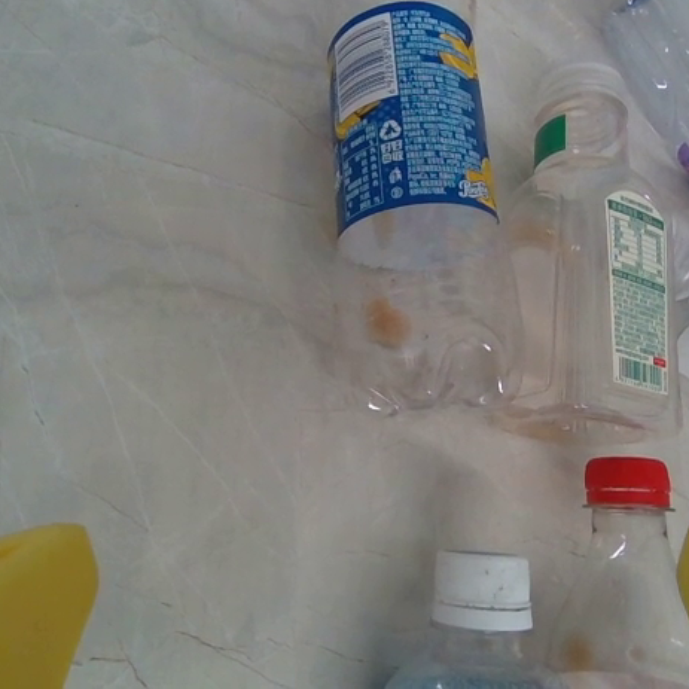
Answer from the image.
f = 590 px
From the viewpoint of someone facing the lens, which side is the red cap at x=616, y=479 on when compared to the blue-labelled bottle at x=427, y=308, right or left? -> Left.
Suppose the image were accidentally flipped horizontally. Would the red cap at x=616, y=479 then show up to the right or left of the blue-labelled bottle at x=427, y=308? -> Left.
